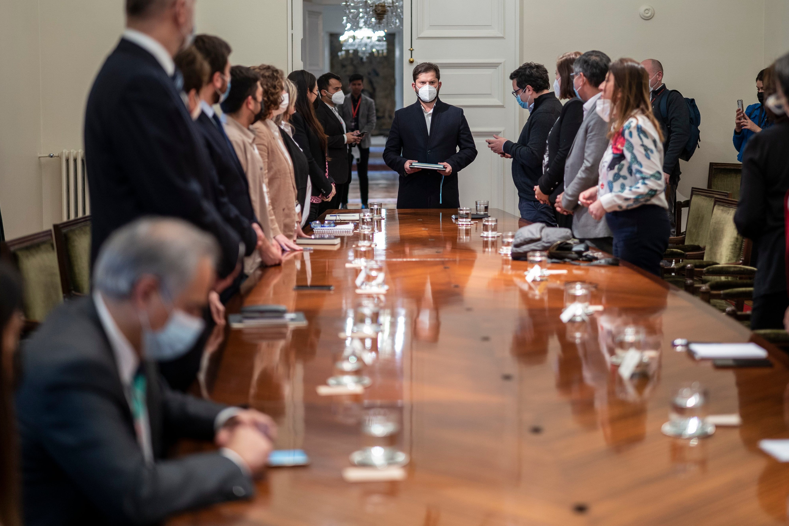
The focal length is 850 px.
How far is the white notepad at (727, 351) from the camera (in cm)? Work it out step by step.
Endpoints: (689, 351), (766, 351)
Actual size: about 18.7 cm
Apparent size = 766 - 689 = 77 px
Depth = focal length * actual size / apparent size = 850 * 18.7 / 77 = 206.4 cm
